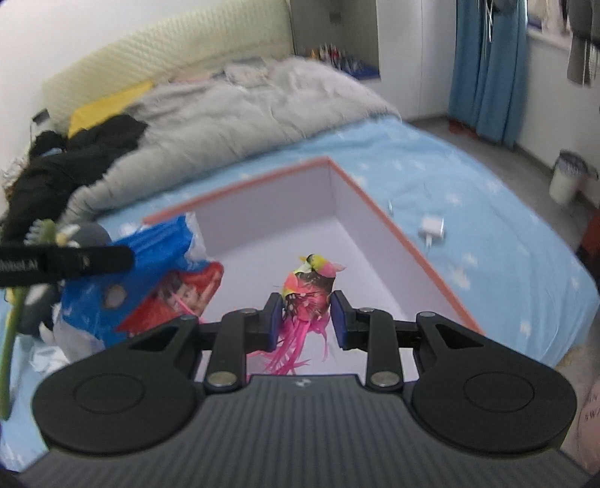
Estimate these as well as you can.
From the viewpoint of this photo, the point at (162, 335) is 8 centimetres away.
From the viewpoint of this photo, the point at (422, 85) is 171 centimetres away.
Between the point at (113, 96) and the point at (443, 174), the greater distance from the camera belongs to the point at (113, 96).
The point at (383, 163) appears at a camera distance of 60 centimetres.
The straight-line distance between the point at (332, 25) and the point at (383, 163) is 169 centimetres.
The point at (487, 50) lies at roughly 132 centimetres from the camera.
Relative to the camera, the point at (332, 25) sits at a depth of 161 centimetres.
